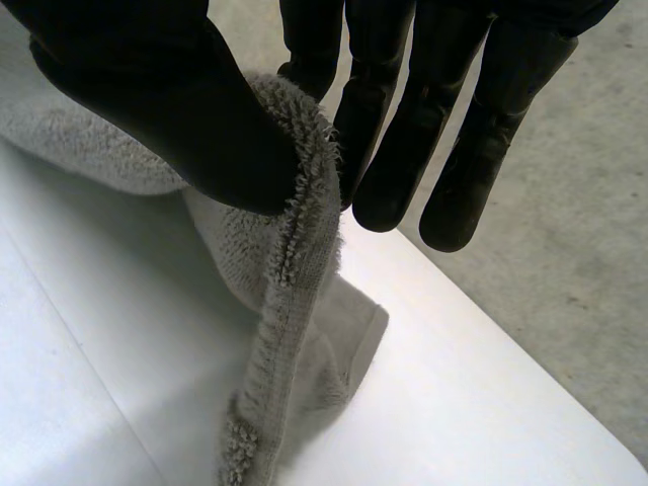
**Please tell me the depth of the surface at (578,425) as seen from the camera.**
54.0 cm

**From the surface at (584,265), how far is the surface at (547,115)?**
21.8 cm

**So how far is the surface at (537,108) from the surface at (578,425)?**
44.2 cm

